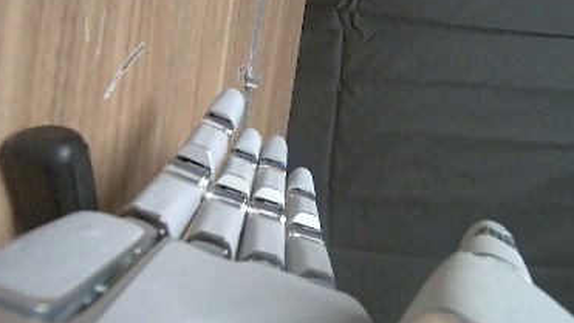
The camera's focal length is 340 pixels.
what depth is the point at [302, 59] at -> approximately 636 mm
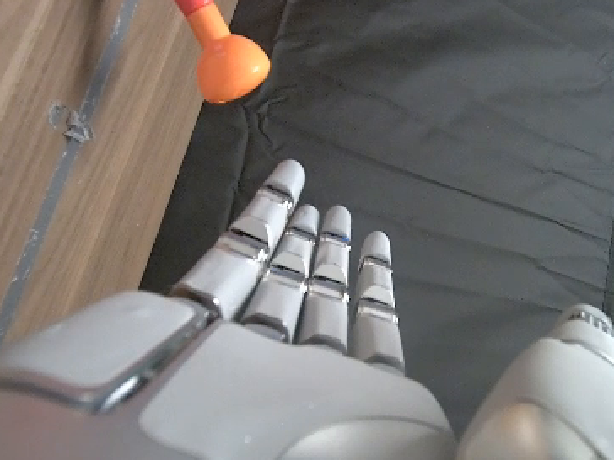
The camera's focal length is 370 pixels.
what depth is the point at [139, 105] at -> approximately 421 mm
